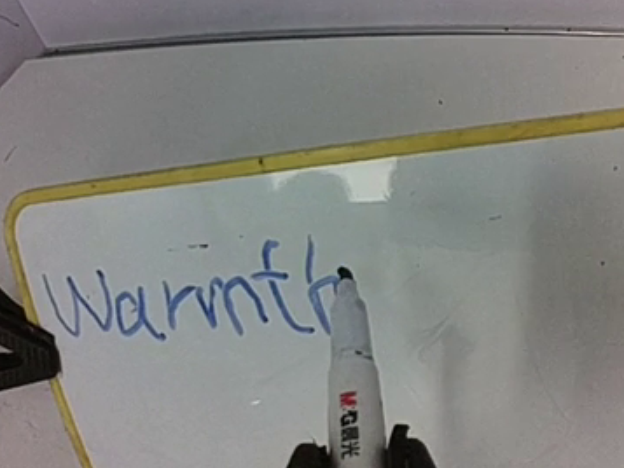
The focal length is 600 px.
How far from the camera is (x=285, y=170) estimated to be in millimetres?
199

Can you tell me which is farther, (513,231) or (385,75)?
(385,75)

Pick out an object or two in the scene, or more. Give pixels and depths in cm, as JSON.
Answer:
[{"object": "marker", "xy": [348, 400], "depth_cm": 10.7}]

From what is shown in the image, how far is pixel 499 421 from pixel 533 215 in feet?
0.258

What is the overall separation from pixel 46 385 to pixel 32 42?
0.662 metres

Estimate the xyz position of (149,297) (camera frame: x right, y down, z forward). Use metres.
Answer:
(-0.063, 0.025, 0.230)

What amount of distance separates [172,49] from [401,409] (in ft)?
1.946

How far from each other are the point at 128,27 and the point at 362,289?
704mm

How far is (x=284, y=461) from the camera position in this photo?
0.768ft

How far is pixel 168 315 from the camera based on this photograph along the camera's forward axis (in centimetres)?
22.9

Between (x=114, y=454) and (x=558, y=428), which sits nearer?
(x=558, y=428)

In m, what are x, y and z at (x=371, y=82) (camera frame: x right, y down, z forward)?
(0.054, -0.138, 0.536)

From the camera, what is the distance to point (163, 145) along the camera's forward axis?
0.572 meters

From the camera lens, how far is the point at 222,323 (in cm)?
22.3

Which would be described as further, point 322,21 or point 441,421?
point 322,21

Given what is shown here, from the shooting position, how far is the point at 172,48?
69.8cm

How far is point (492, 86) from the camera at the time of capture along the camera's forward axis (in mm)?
484

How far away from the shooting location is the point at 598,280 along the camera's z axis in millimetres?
182
